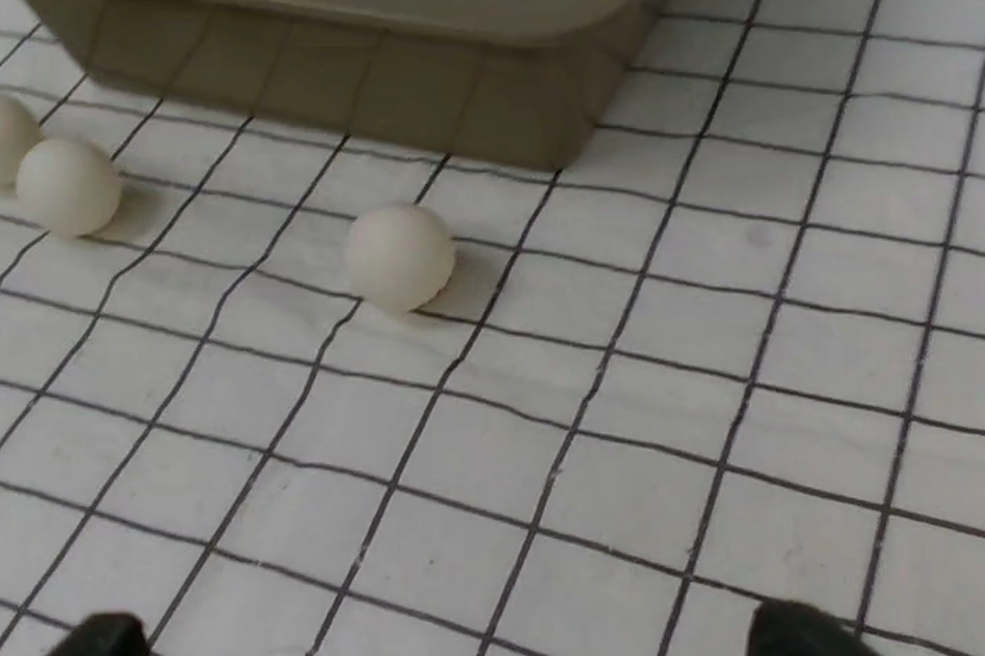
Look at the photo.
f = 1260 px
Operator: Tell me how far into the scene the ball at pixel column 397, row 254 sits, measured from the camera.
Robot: 0.436 metres
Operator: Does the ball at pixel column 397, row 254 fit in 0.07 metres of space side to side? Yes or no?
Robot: Yes
